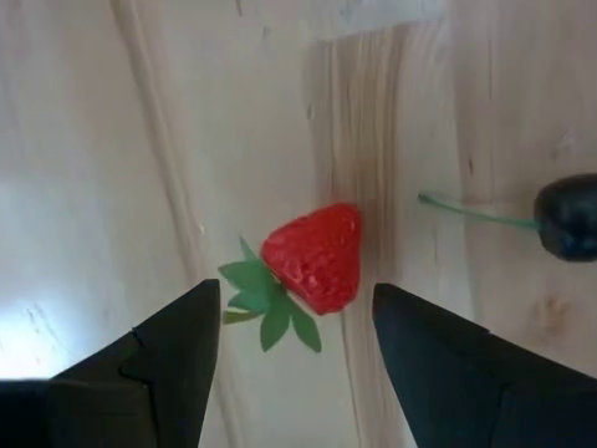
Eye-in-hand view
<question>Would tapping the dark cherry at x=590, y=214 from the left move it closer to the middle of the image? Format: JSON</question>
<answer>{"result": "no"}</answer>
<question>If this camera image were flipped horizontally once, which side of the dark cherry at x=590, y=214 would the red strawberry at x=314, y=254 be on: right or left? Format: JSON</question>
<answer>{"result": "right"}</answer>
